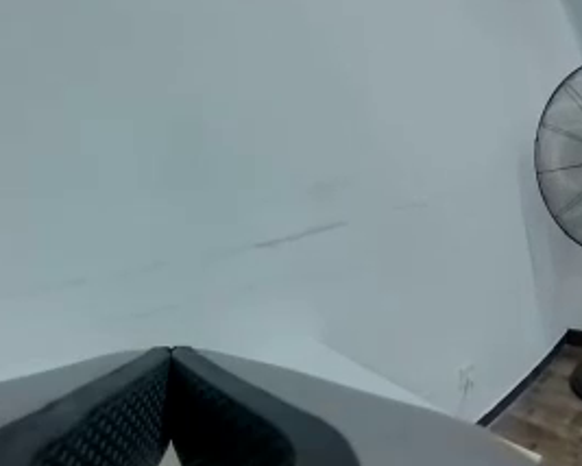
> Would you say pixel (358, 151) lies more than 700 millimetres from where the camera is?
yes
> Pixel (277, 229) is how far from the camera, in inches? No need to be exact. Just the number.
35
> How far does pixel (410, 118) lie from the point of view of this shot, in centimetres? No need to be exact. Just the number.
114
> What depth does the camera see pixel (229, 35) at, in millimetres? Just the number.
822
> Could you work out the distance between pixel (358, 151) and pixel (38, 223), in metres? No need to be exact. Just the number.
0.91
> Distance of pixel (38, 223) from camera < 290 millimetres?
no
